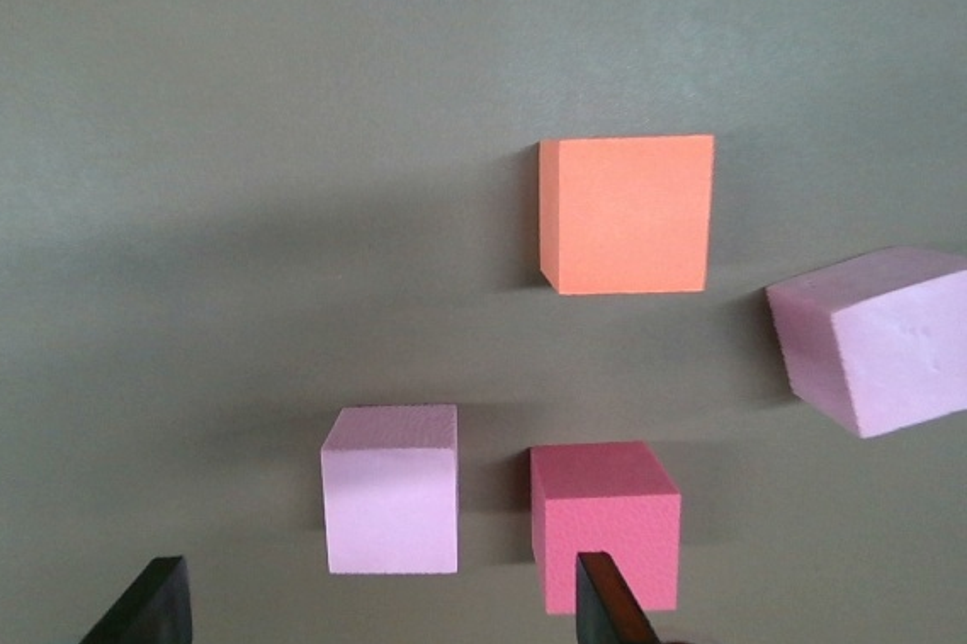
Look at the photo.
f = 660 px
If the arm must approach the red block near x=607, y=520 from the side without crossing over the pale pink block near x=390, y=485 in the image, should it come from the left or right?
right
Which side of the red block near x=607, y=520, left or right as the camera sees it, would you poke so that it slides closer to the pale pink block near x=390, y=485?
right
